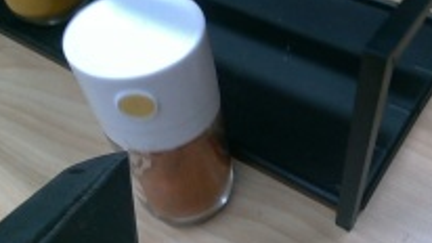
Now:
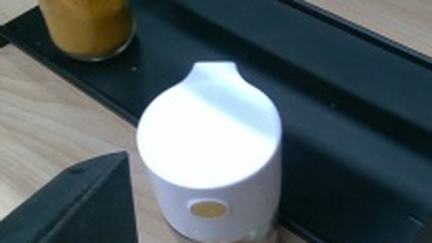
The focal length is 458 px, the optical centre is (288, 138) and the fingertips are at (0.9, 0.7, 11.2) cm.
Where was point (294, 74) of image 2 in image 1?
[250, 23]
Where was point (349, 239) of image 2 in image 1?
[303, 164]
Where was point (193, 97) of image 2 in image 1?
[121, 6]
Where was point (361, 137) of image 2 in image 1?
[316, 74]
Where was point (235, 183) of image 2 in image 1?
[159, 72]
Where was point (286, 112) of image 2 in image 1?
[242, 57]
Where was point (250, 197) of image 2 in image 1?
[178, 92]
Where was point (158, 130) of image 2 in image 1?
[85, 35]
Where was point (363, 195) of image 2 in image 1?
[318, 125]
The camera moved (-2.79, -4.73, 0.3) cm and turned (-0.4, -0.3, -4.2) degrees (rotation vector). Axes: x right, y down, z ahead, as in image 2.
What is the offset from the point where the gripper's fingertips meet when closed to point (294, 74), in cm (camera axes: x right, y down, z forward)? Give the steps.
Same point in image 1: (250, 23)
Lens distortion: small
Without the rotation = (250, 23) rotated by (0.4, 0.3, 4.2) degrees = (261, 17)
Disparity in y = 17 − 74 = -57 px
Pixels from centre = 17 − 138 = -121 px
Depth = (focal length × move down − pixels from centre × move ahead) / disparity = (458 × (-4.73) − (-121) × 0.3) / (-57) = (-2166.34 − (-36.3)) / (-57) = -2130.04 / (-57) = 37.4 cm
Right of the camera = (x − centre x) × depth / focal length = (294 − 288) × 37.4 / 458 = 0.5 cm
Down from the camera = (y − centre y) × depth / focal length = (74 − 138) × 37.4 / 458 = -5.2 cm
Offset = (right, down, depth) − fingertips = (0.5, -5.2, 37.4) − (0.9, 0.7, 11.2) = (-0.4, -5.9, 26.2) cm
Is that point where the fingertips would close? no
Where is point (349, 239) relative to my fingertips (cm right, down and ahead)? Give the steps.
Same point in image 1: (303, 164)
Lens distortion: small
Without the rotation = (303, 164) rotated by (0.4, 0.3, 4.2) degrees = (304, 162)
Disparity in y = 162 − 239 = -77 px
Pixels from centre = 162 − 138 = 24 px
Depth = (focal length × move down − pixels from centre × move ahead) / disparity = (458 × (-4.73) − 24 × 0.3) / (-77) = (-2166.34 − 7.2) / (-77) = -2173.54 / (-77) = 28.2 cm
Right of the camera = (x − centre x) × depth / focal length = (349 − 288) × 28.2 / 458 = 3.8 cm
Down from the camera = (y − centre y) × depth / focal length = (239 − 138) × 28.2 / 458 = 6.2 cm
Offset = (right, down, depth) − fingertips = (3.8, 6.2, 28.2) − (0.9, 0.7, 11.2) = (2.9, 5.5, 17.0) cm
Is that point where the fingertips would close? no
